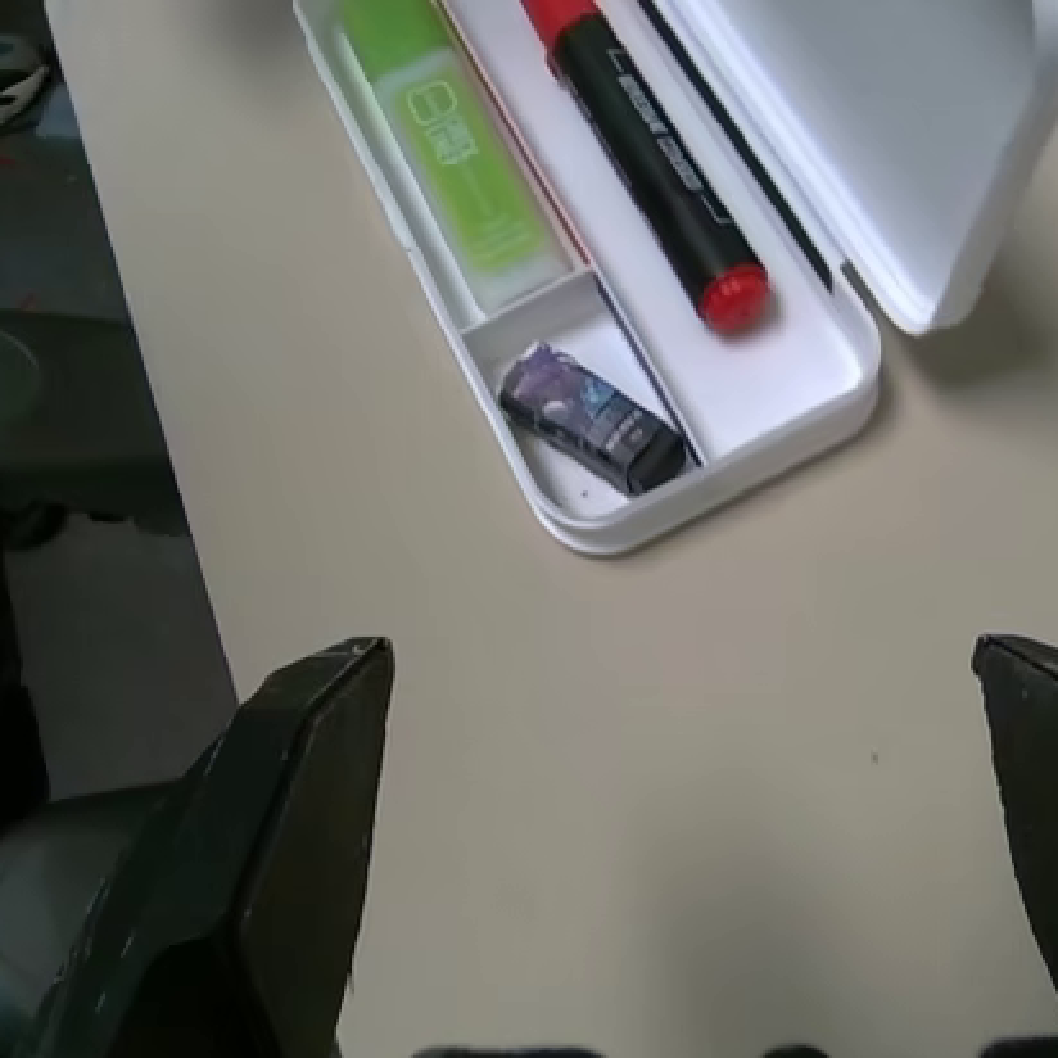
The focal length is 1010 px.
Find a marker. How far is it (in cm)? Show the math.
Position in the image: (715, 263)
Endpoints: (619, 173), (679, 138)
Span in the image = √((679 - 619)² + (173 - 138)²) = 69 px
Physical span ≈ 1.7 cm
Distance from the camera = focal length · physical span / span in the image = 1010 · 1.7 / 69 = 24.9 cm
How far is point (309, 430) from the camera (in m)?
0.257
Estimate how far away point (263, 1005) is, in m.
0.078
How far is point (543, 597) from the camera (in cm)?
23.4
